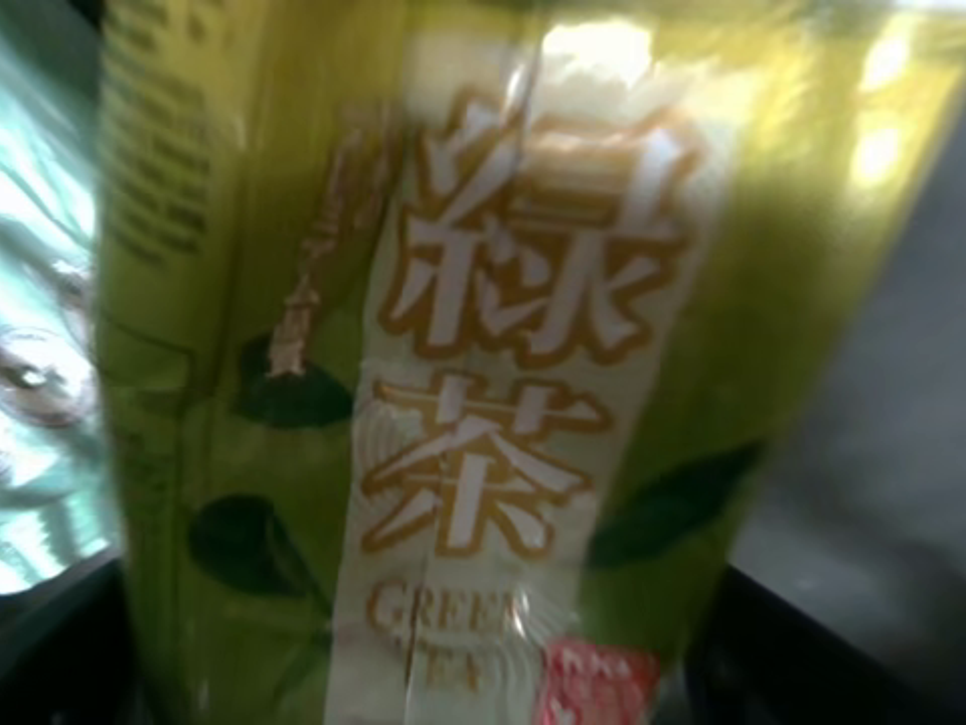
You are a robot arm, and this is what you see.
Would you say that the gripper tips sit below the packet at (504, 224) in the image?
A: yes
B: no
A: yes
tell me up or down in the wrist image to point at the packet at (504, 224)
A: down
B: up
B: up
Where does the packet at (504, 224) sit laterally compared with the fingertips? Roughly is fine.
1cm right
